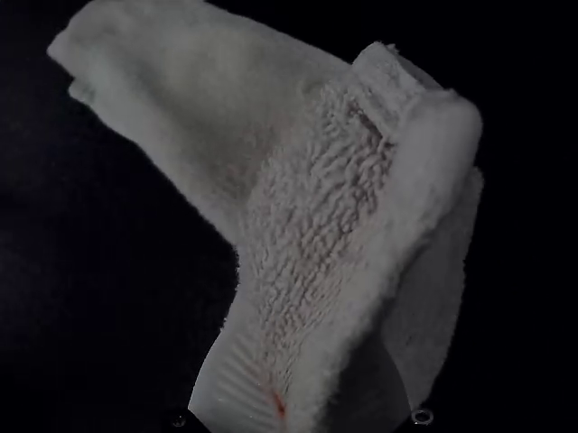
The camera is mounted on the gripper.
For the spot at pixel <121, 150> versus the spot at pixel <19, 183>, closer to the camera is the spot at pixel <121, 150>.
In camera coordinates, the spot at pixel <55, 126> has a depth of 0.348 m.
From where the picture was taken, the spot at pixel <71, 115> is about 0.341 m away.
